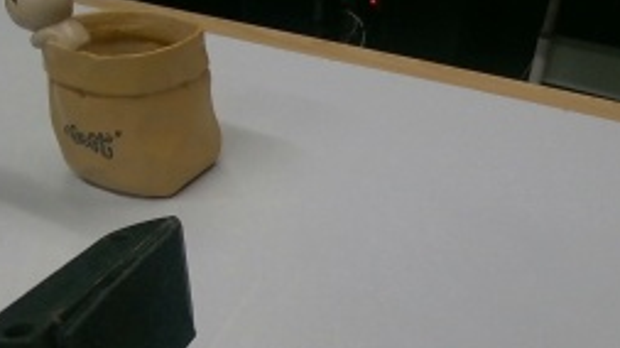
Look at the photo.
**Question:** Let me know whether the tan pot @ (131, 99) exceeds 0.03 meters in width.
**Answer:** yes

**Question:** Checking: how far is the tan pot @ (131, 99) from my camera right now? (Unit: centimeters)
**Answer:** 24.7

